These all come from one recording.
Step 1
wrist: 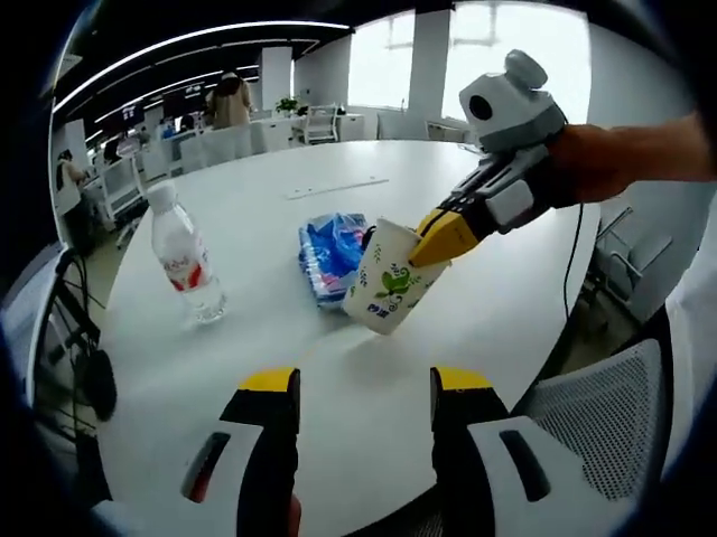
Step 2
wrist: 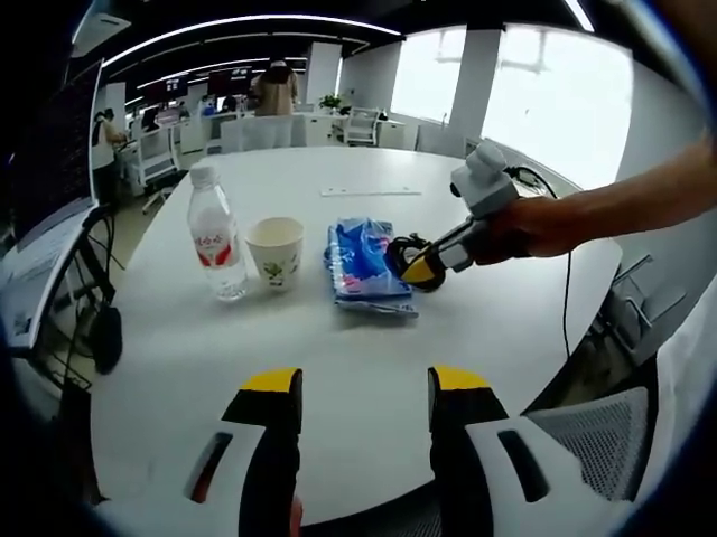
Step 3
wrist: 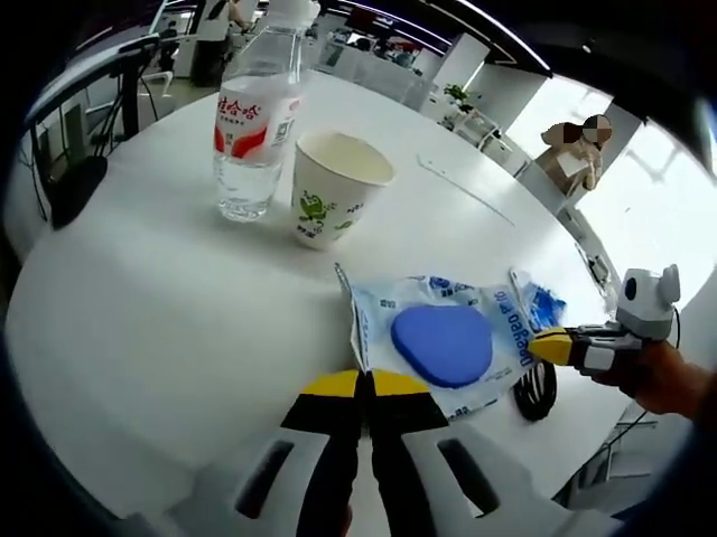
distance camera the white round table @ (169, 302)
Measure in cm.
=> 11.7 centimetres
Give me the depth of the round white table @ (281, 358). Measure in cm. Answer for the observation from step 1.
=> 22.3 centimetres
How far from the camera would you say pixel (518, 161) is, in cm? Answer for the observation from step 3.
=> 275.7 centimetres
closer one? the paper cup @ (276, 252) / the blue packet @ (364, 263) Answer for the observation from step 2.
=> the paper cup
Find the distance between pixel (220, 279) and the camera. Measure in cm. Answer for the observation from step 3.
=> 14.4 centimetres
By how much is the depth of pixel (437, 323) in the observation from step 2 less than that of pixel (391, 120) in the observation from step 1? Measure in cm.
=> 118.2 centimetres
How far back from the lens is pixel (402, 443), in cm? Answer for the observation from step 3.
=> 5.4 centimetres
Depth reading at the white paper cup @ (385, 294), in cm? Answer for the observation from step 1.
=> 18.1 centimetres
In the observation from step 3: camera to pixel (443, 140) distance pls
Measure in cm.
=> 65.6 centimetres
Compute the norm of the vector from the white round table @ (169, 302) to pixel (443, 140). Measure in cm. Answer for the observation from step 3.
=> 79.0 centimetres
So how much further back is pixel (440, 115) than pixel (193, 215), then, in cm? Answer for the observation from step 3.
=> 244.4 centimetres
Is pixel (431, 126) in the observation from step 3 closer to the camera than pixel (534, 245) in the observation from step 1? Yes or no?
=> no
